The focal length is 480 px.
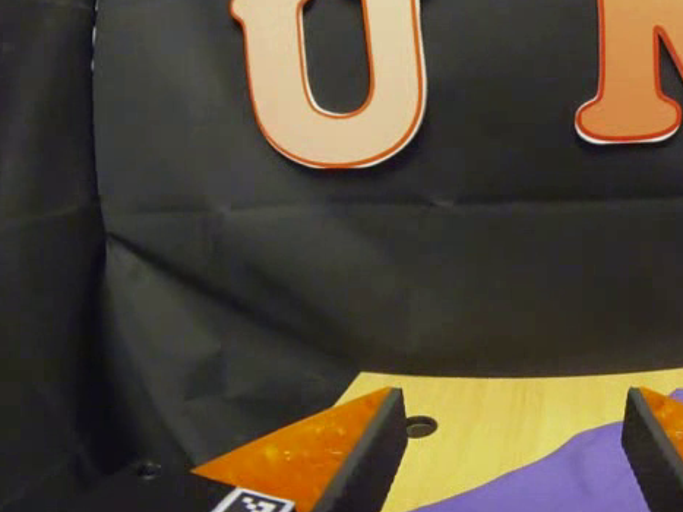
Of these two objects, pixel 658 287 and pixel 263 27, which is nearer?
pixel 658 287

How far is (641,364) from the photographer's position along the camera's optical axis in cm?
58.9

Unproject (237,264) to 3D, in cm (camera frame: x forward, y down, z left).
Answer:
(76.9, 1.8, 17.5)

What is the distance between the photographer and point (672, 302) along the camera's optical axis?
0.517 m

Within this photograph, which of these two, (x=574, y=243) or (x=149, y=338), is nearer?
(x=574, y=243)

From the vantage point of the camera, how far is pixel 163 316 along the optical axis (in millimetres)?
842

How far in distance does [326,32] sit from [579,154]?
37.4 cm

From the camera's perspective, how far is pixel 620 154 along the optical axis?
449 mm

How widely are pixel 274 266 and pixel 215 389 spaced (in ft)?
1.096

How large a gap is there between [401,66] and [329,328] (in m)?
0.477

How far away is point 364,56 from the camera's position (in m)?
0.544

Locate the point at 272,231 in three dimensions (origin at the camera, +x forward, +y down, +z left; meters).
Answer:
(0.716, -0.039, 0.107)

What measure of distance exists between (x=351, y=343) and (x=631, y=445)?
67.1cm

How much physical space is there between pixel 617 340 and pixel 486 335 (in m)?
0.197

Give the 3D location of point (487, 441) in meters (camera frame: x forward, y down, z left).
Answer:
(0.560, 0.285, -0.171)

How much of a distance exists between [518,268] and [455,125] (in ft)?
0.751

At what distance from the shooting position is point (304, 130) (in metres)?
0.625

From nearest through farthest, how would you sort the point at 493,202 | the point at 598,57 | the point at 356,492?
the point at 356,492 < the point at 598,57 < the point at 493,202

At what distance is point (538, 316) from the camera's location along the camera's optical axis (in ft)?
2.003

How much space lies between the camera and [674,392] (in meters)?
0.509

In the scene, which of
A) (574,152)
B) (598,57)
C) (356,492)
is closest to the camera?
(356,492)

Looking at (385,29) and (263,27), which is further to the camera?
(263,27)

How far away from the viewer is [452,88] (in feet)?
1.658
